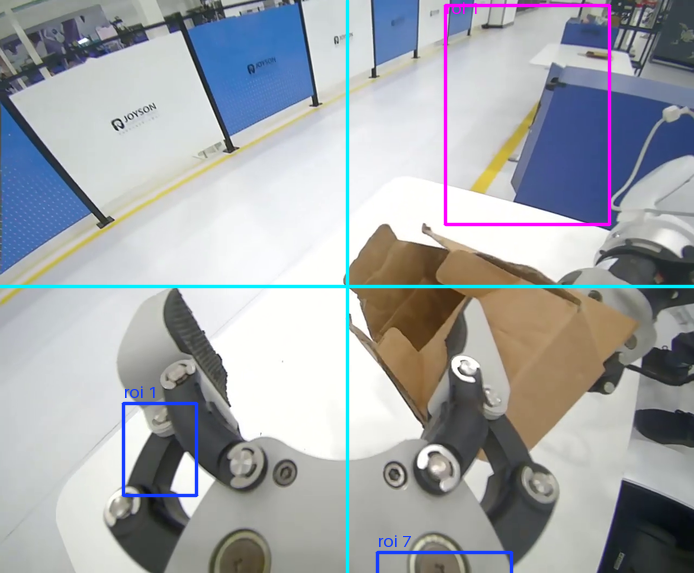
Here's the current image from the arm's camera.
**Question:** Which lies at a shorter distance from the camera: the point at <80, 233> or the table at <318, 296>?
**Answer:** The table at <318, 296>.

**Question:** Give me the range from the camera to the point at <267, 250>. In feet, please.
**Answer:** 5.4 feet.

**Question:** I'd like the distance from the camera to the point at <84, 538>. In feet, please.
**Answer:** 1.0 feet.

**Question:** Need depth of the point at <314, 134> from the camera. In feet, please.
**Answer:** 8.8 feet.

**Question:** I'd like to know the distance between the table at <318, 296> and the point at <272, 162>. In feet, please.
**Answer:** 7.6 feet.

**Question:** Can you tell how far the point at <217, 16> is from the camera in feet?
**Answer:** 7.1 feet.

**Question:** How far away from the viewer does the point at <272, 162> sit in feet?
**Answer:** 7.8 feet.

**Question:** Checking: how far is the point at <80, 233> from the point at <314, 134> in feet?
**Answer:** 7.6 feet.

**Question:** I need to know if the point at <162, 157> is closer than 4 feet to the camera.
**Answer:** Nope.

